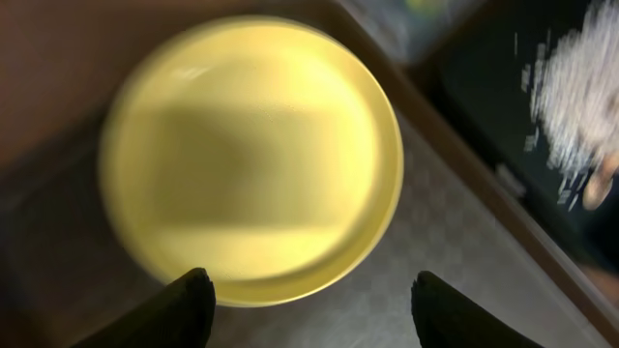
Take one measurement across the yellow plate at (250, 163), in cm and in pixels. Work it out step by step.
Physical span ≈ 20.6 cm
Opposite edges: (114, 105), (391, 216)
Span in the image = √((391 - 114)² + (216 - 105)²) = 298 px
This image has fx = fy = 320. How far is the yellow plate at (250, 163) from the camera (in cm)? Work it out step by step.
Depth = focal length × physical span / span in the image = 320 × 20.6 / 298 = 22.1 cm
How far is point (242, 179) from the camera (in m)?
0.215
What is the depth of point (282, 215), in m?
0.212
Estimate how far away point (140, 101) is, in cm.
20.5
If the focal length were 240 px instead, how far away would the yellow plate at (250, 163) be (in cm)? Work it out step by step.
Depth = focal length × physical span / span in the image = 240 × 20.6 / 298 = 16.6 cm
